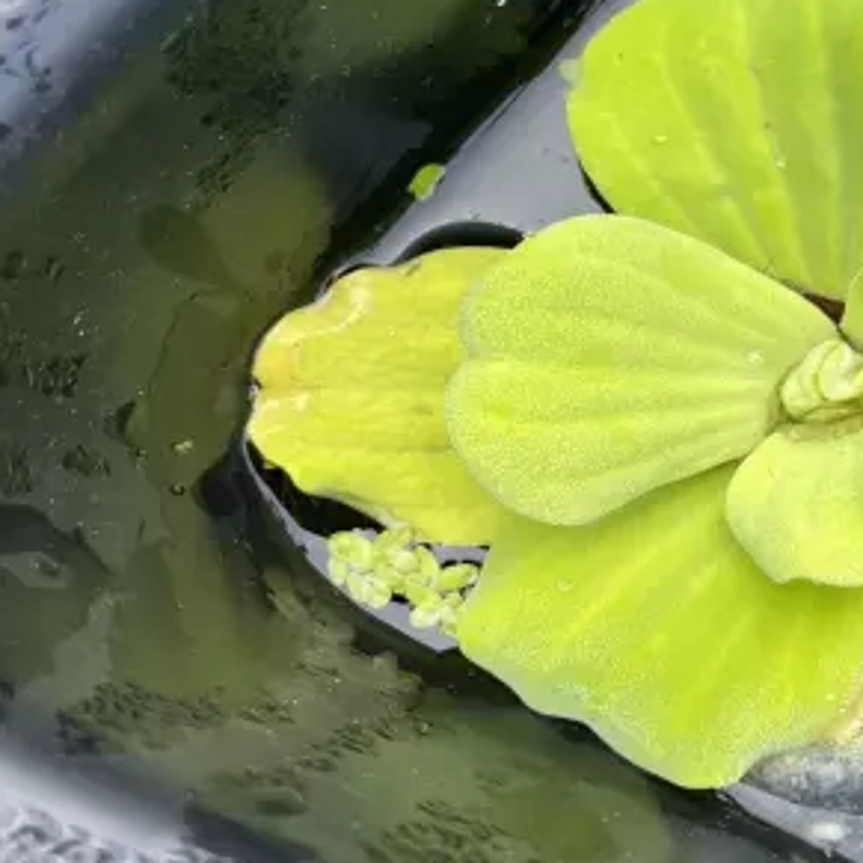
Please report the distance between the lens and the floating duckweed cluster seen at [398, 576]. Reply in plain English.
It's 8.5 in away.
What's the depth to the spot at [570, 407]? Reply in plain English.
The depth is 7.7 in.
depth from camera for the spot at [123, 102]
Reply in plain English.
The depth is 7.6 in.
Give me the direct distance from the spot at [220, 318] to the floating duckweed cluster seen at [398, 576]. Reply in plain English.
Roughly 1.1 in.
